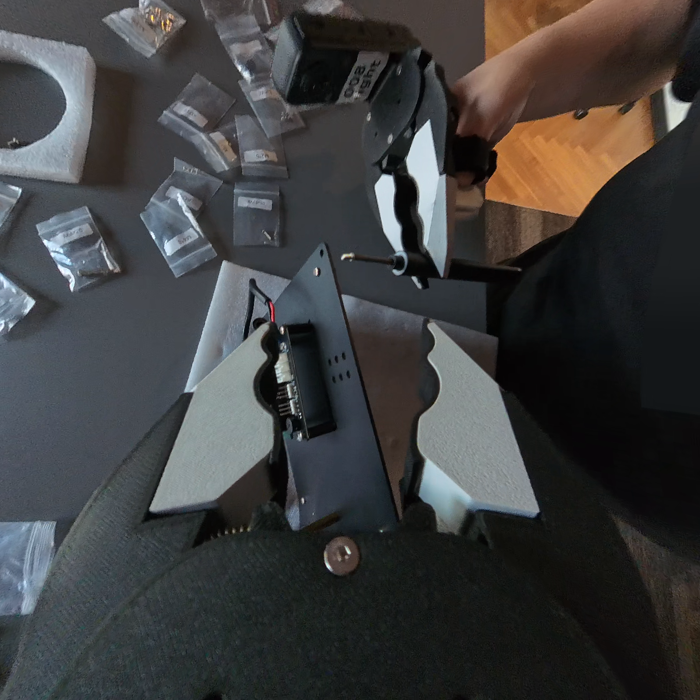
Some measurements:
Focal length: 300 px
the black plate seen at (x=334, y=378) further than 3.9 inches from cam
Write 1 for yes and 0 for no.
1
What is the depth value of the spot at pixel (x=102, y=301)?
9.6 inches
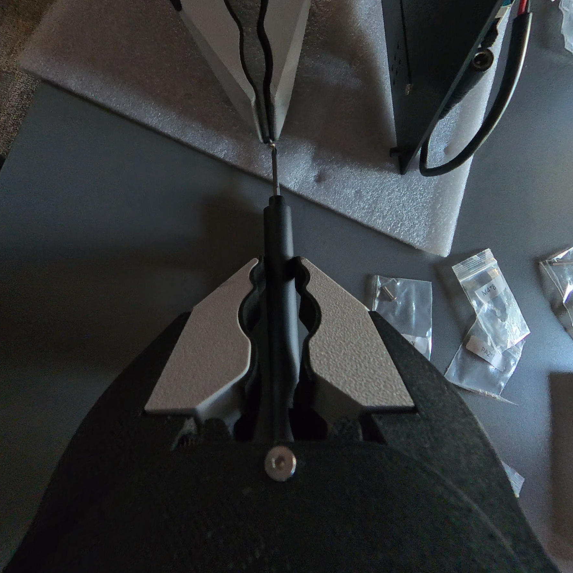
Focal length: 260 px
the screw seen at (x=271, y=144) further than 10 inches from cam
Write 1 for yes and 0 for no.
0
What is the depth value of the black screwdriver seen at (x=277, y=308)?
5.4 inches
